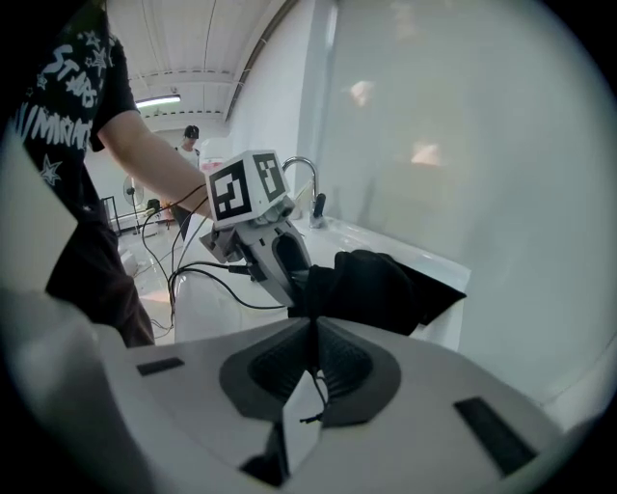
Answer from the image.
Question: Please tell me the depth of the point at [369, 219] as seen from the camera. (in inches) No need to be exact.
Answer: ~22 in

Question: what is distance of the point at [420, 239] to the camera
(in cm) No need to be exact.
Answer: ~42 cm

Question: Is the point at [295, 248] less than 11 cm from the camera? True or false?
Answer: false

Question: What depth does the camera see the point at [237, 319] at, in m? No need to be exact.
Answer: ~0.31 m

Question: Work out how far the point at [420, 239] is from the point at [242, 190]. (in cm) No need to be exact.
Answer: ~52 cm

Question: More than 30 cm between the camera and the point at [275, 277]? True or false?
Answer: false

